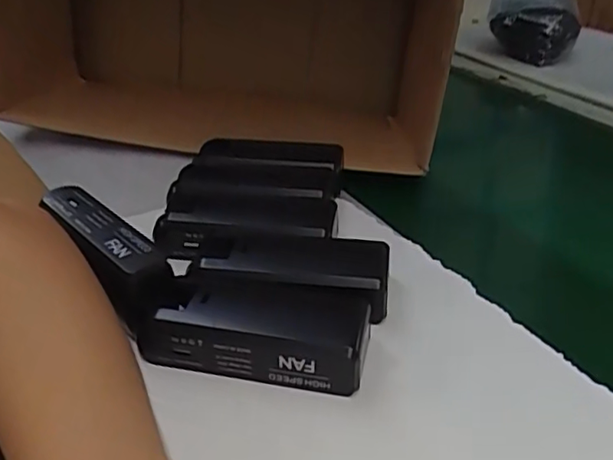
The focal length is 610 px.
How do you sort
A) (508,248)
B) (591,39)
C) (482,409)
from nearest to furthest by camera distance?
1. (482,409)
2. (591,39)
3. (508,248)

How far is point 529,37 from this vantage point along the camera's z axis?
75.7 cm

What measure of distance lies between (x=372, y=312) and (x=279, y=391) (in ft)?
0.200

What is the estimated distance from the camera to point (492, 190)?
41.88 inches

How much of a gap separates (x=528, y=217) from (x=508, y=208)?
0.039 metres

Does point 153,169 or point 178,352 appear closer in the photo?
point 178,352

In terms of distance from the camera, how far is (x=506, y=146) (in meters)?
0.925

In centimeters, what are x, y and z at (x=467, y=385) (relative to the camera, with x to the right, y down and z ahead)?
(7.2, 7.0, 27.2)

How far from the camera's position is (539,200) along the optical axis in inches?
39.86

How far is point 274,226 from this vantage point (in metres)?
0.366

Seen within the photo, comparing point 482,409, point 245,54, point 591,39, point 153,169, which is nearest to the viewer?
point 482,409

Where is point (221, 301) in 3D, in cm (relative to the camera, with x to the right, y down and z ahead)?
(-4.2, 3.5, 29.9)

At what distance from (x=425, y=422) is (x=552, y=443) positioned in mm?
51

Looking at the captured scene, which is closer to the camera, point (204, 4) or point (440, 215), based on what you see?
point (204, 4)

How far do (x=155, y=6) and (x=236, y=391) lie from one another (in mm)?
565

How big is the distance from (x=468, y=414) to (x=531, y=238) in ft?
2.944

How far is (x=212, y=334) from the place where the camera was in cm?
27.6

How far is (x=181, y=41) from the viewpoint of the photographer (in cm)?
70.8

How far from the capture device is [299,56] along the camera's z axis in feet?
1.551

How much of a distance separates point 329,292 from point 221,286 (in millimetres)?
55

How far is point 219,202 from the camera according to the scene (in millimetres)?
394

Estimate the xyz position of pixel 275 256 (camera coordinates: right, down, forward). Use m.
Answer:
(-0.017, 0.015, 0.338)

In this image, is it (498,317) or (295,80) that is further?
(295,80)
